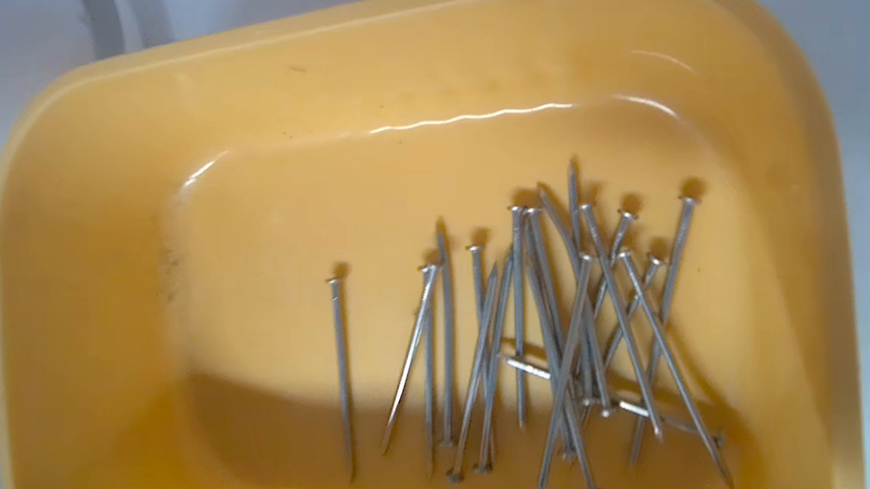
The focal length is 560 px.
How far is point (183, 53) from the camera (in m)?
0.156
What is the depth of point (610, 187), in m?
0.183
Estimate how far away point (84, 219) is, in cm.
19.8
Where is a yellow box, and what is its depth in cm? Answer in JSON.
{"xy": [224, 165], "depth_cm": 22.5}
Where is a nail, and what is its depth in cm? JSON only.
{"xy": [339, 327], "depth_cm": 21.1}
